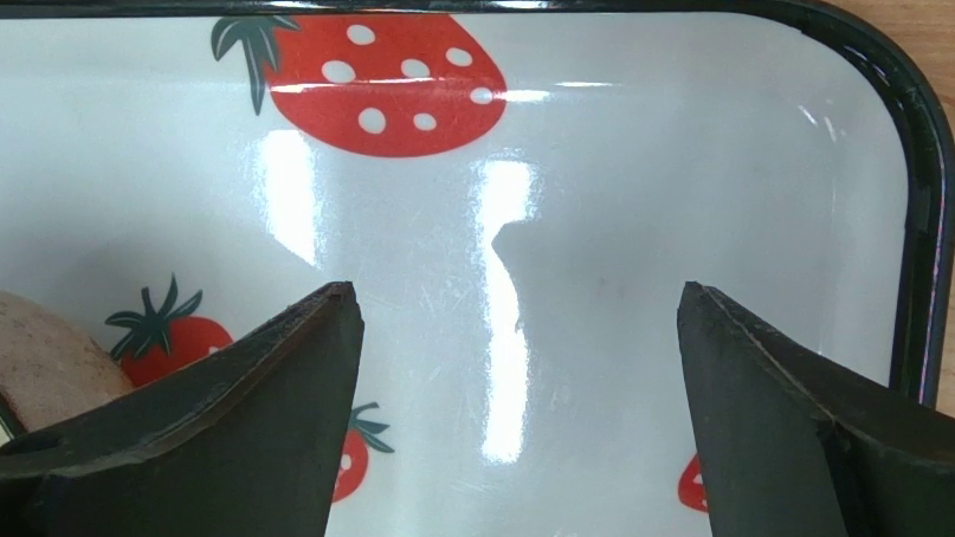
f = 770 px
To centre the strawberry-print tray located at (839,115) in a zoomed-in view, which direction should the view window pan, left or right?
A. right B. left
A
Which side should I shove the strawberry-print tray located at (839,115) from, right or left, so it slides out of the frame across the closer side edge?
A. right B. left
B
